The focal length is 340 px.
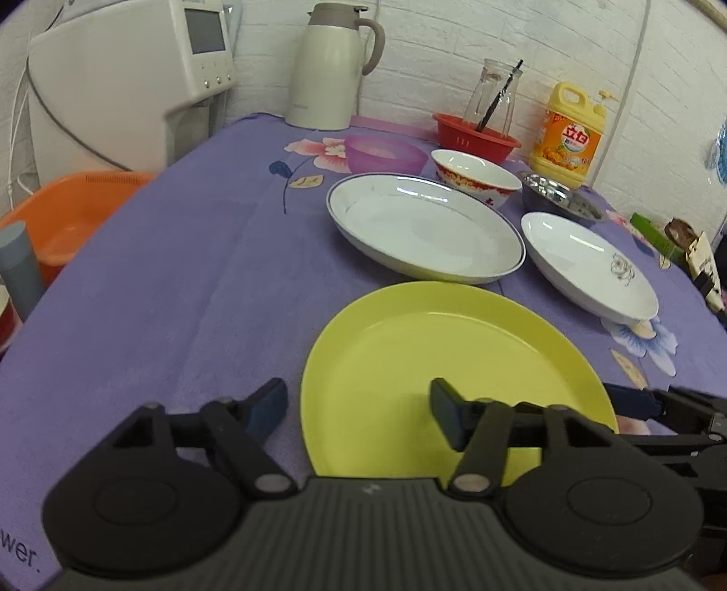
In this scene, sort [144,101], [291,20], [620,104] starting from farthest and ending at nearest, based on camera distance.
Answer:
[620,104], [291,20], [144,101]

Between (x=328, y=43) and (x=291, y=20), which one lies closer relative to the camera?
(x=328, y=43)

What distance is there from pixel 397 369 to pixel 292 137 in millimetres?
463

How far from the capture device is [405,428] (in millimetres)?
153

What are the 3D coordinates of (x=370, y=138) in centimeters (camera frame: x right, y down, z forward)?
(-0.6, -21.2, 40.3)

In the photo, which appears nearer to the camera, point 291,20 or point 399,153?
point 399,153

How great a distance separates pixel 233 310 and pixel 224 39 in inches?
25.97

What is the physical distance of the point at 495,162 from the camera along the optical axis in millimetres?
587

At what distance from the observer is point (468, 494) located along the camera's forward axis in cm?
5.7

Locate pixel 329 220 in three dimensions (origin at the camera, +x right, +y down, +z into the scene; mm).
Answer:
(-41, -74, 298)

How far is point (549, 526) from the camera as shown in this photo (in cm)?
4.4

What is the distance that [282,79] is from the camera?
0.60 m

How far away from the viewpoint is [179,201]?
11.13 inches

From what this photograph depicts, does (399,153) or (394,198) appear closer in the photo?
(394,198)

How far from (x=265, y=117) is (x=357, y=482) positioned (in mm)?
714

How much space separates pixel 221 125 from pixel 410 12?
0.50 metres

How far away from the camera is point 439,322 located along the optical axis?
210mm

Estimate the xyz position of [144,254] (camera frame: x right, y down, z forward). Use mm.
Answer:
(-178, -37, 216)

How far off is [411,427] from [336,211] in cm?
18.1

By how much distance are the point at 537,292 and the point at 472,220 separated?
0.336 ft

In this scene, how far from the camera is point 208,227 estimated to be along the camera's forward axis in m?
0.26

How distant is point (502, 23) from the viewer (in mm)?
521

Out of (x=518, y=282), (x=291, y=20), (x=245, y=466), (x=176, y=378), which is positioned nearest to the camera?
(x=245, y=466)
